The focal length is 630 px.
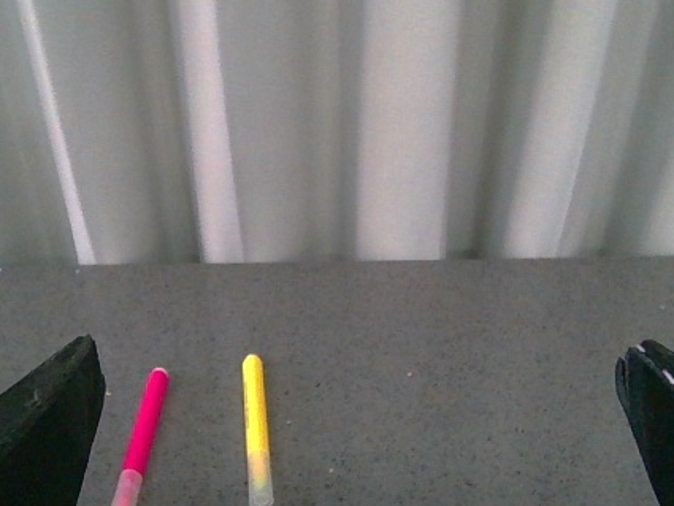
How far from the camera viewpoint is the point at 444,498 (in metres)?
0.421

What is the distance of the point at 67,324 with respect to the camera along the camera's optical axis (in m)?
0.562

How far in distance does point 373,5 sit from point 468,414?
0.339 metres

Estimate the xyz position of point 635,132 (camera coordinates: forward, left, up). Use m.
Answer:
(0.647, -0.301, 0.122)

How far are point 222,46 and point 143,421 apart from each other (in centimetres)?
30.4

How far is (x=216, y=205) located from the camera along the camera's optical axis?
615mm

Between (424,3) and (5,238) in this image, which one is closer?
(424,3)

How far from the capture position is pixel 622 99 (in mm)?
612

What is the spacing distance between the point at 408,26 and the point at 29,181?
0.416 metres

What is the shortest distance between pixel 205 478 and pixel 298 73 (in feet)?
1.152

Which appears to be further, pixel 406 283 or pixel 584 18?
pixel 406 283

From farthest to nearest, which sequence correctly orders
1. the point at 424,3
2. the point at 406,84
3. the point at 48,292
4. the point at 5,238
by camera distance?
the point at 5,238, the point at 48,292, the point at 406,84, the point at 424,3

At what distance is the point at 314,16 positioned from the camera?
21.65 inches

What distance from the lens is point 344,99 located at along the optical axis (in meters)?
0.598

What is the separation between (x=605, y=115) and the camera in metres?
0.595

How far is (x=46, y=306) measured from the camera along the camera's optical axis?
1.906ft

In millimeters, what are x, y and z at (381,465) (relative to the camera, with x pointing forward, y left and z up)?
(440, -30, -144)

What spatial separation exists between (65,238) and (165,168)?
0.457ft

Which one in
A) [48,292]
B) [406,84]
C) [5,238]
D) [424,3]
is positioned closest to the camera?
[424,3]

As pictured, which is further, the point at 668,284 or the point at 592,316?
the point at 668,284

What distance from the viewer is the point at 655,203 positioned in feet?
2.193

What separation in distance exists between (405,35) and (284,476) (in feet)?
1.182

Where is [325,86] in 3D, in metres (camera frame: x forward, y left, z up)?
(0.593, 0.011, 0.158)
